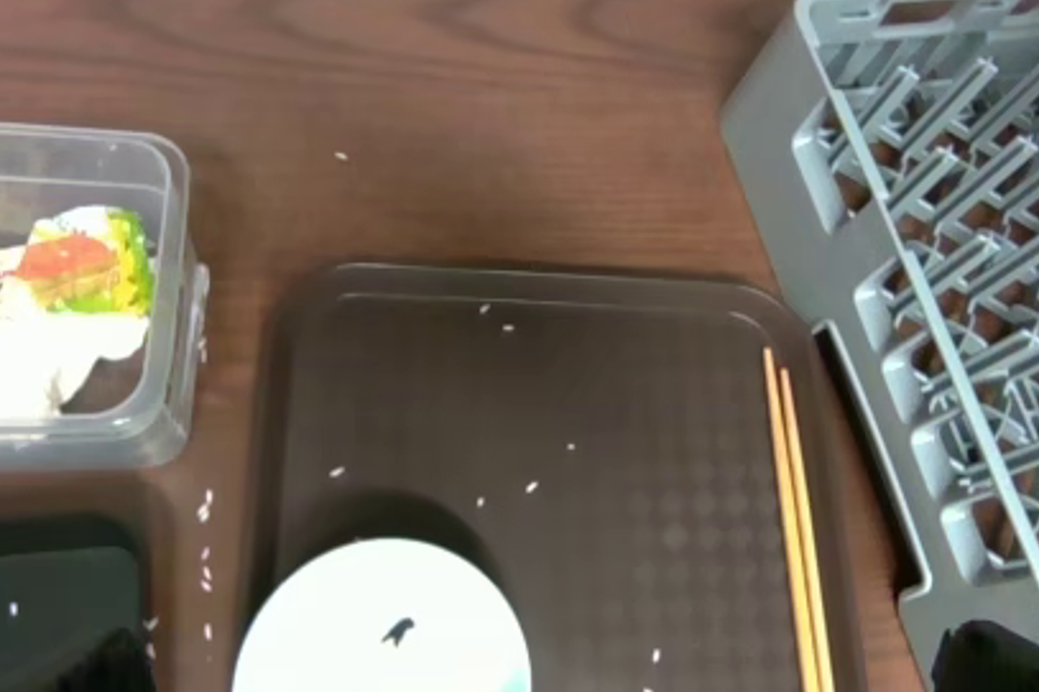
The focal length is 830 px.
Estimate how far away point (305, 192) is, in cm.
46.4
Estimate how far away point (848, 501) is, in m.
0.454
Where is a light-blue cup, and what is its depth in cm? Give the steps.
Pixel: (384, 560)
Edge pixels: (233, 685), (529, 685)
Size in pixels = 529 - 233 = 296 px
Actual size ~ 12.2 cm
Distance from the camera = focal length * actual size / size in pixels = 830 * 12.2 / 296 = 34.2 cm
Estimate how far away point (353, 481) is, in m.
0.409
